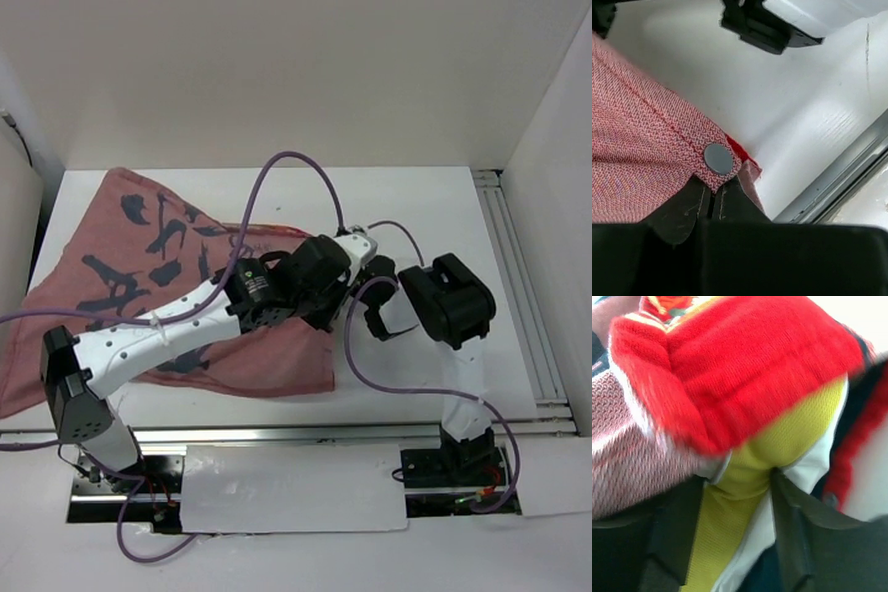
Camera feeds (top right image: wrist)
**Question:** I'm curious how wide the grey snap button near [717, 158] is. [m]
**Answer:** 0.014

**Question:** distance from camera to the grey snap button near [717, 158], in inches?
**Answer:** 4.9

